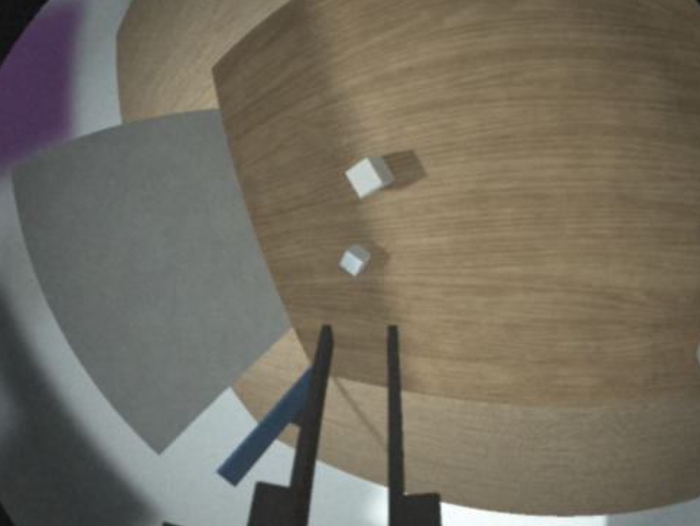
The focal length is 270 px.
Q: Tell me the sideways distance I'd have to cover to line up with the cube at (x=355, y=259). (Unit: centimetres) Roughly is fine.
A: left by 3
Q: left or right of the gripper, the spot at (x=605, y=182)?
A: right
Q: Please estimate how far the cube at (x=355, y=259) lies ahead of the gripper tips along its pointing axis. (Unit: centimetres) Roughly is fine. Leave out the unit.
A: 26
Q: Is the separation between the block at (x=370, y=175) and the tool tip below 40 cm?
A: yes
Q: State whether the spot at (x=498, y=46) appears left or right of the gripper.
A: right
